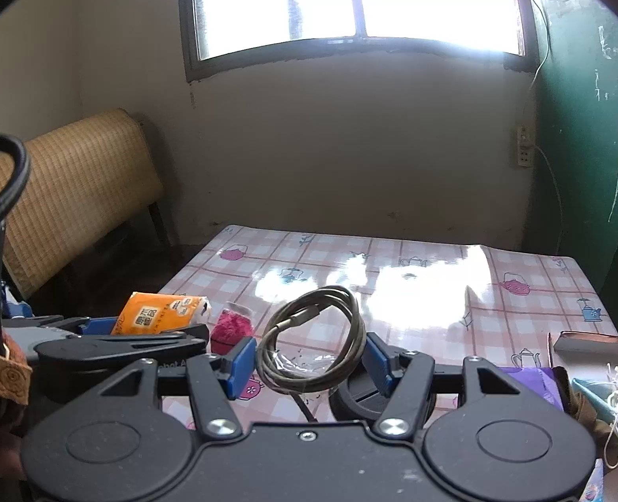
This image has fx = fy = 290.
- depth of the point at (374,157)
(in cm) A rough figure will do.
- Approximately 107 centimetres.
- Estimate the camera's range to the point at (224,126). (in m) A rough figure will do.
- Roughly 1.11 metres.
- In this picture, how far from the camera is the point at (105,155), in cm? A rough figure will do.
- That's 85 centimetres.
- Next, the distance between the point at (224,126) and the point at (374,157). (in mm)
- Just about 618 millimetres.
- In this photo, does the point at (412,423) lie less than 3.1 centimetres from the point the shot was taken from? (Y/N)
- N
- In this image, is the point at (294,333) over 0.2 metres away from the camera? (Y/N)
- Y
